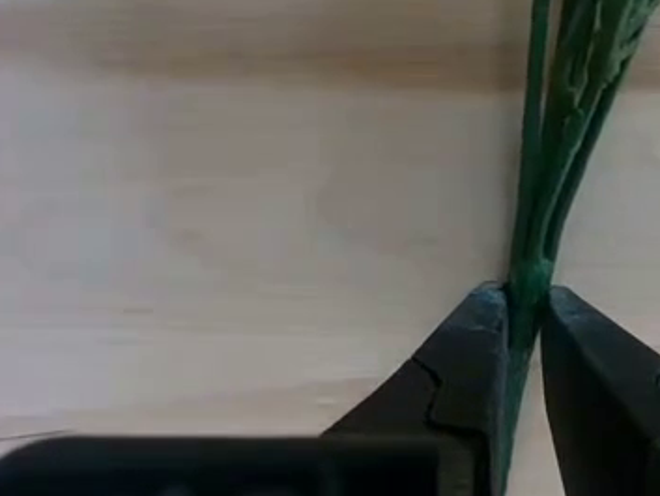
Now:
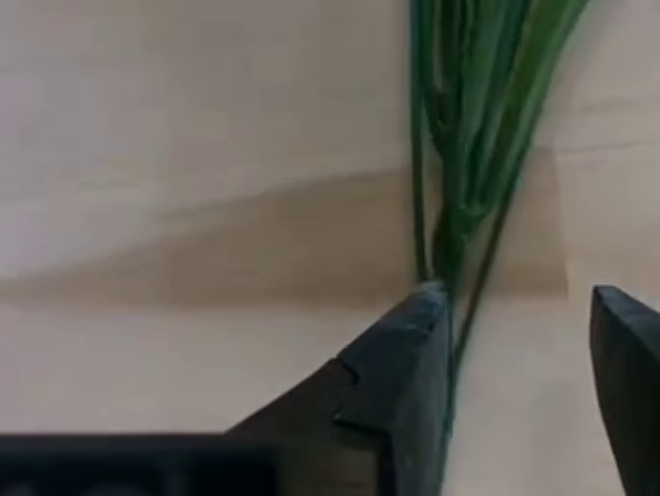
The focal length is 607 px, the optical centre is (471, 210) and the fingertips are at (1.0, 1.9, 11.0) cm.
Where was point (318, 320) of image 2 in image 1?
[360, 98]
